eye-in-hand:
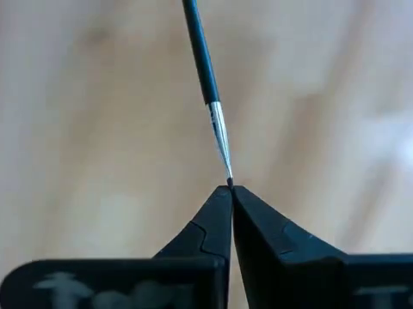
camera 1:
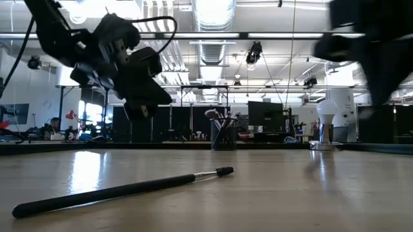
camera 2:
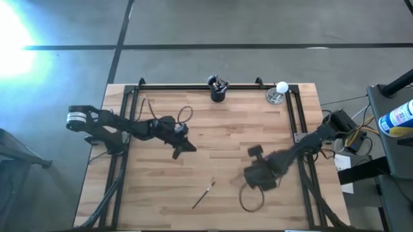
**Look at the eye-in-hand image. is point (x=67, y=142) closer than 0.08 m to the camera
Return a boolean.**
false

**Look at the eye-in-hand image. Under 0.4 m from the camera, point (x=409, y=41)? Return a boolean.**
true

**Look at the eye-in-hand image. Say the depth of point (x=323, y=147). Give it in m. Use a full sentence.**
The distance between the lens and point (x=323, y=147) is 0.193 m.

